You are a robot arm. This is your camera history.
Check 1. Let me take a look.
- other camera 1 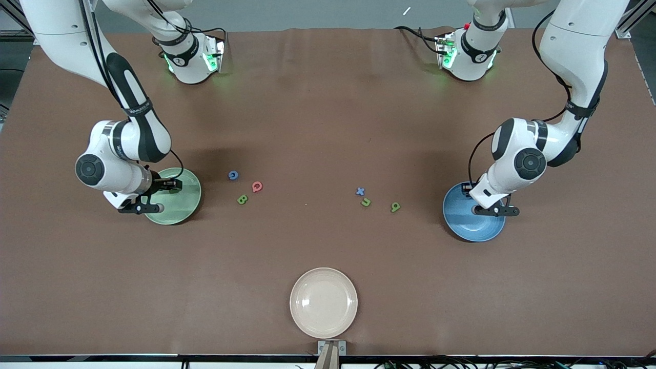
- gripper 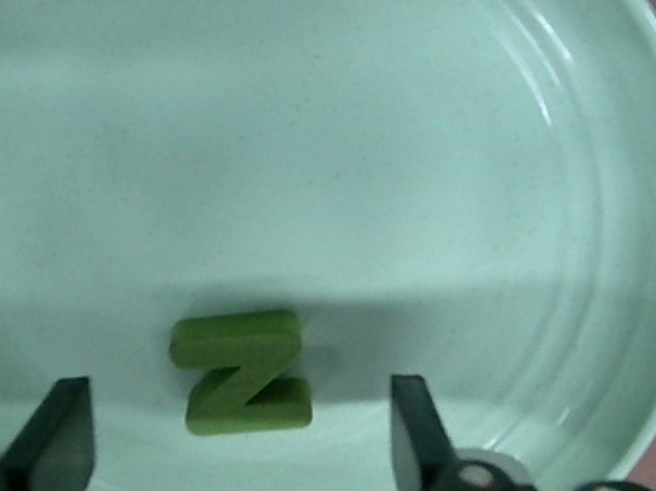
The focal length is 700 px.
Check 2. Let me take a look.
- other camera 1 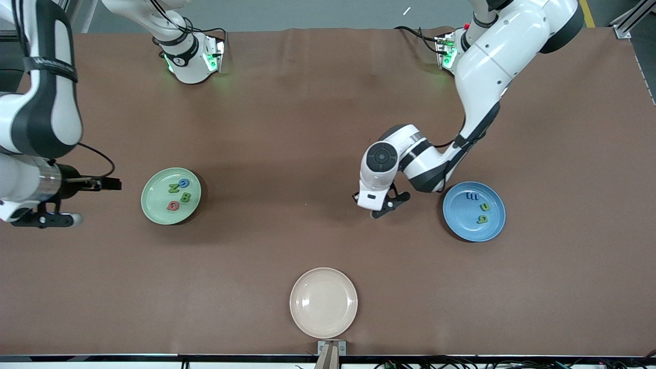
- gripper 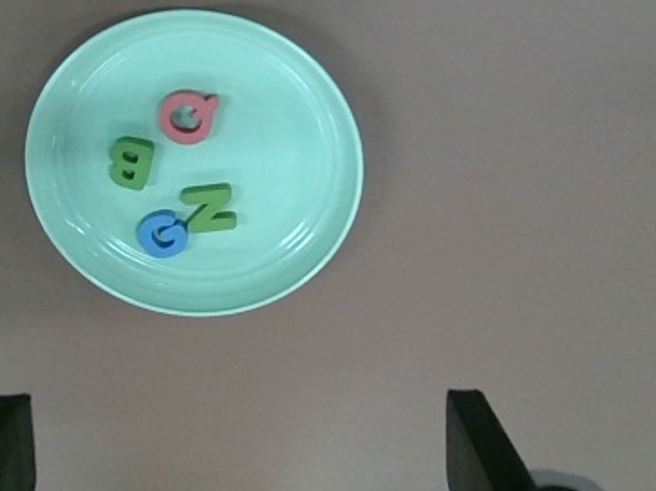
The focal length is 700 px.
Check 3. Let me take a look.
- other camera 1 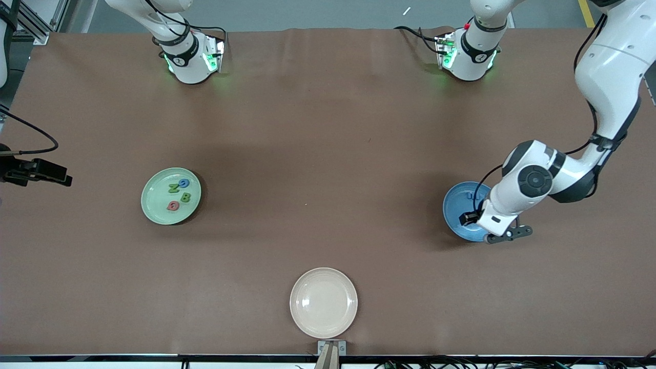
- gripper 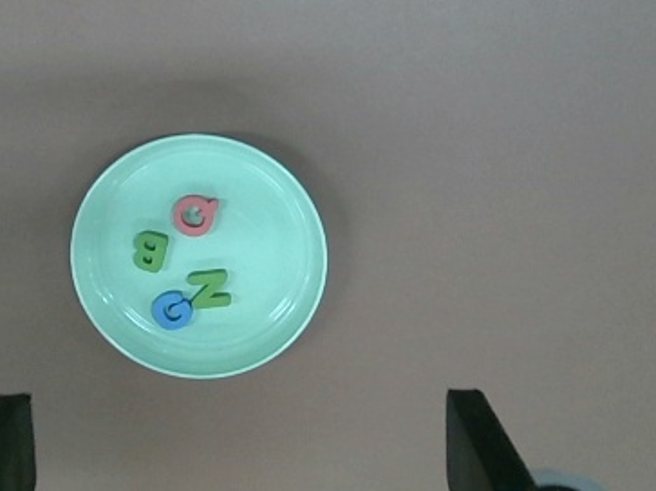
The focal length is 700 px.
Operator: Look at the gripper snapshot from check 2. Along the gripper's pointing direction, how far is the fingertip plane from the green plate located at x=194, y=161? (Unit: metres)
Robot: Something like 0.275 m.
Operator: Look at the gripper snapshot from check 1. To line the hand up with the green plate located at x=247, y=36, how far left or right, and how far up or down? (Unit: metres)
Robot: Move the gripper 0.003 m to the right and 0.085 m up.
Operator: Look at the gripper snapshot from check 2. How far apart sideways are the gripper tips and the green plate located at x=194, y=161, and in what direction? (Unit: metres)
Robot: Approximately 0.043 m to the left.
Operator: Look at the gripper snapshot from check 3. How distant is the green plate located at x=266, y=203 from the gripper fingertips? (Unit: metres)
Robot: 0.390 m in a straight line.
